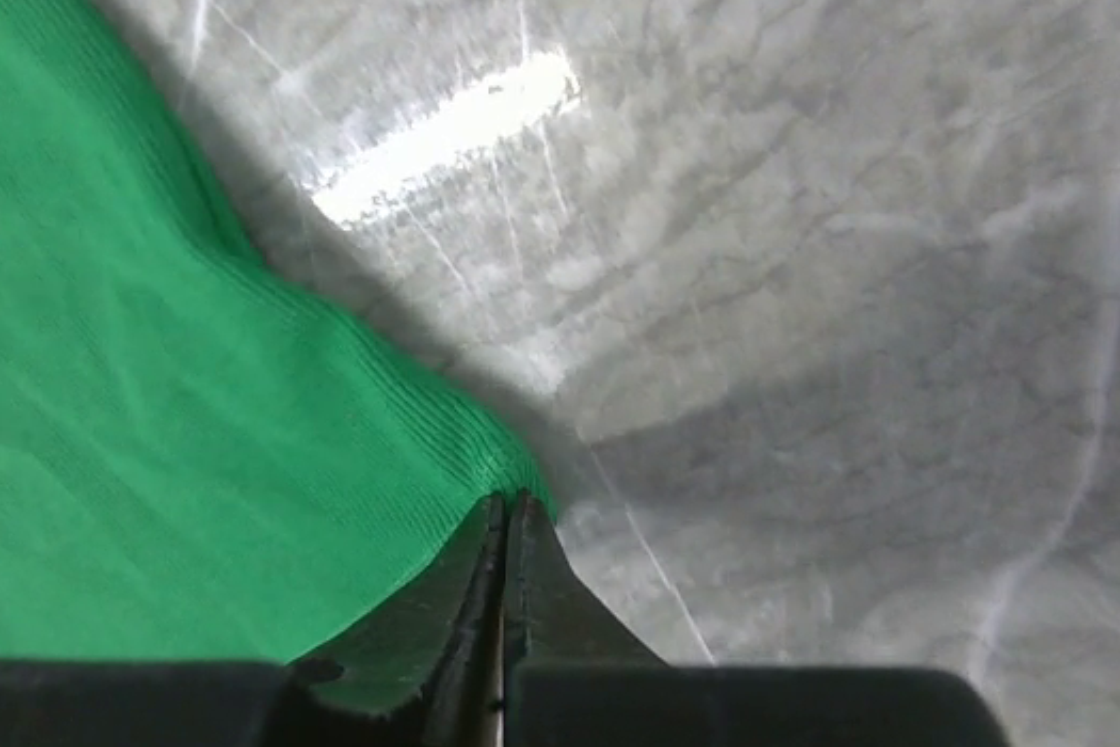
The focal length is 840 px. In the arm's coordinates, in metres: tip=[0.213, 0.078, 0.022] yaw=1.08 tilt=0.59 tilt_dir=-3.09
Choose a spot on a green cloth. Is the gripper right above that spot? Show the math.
Green cloth: at (122, 444)
Where the gripper would land: (533, 489)
Error right in the picture ~ -0.098 m
Error up in the picture ~ -0.004 m
Picture right, in the arm's axes = (cos(yaw), sin(yaw)) = (cos(1.08), sin(1.08)) = (0.471, 0.882)
Picture up, in the arm's axes = (-sin(yaw), cos(yaw)) = (-0.882, 0.471)
Move = error right * picture right + error up * picture up = -0.098 * (0.471, 0.882) + (-0.004) * (-0.882, 0.471) = (-0.043, -0.088) m
Target = tip + move = (0.213, 0.078) + (-0.043, -0.088) = (0.170, -0.010) m
Distance to move = sqrt((-0.043)**2 + (-0.088)**2) = 0.098 m
Lined up (within 0.02 m)? 0.098 >= 0.02, so no
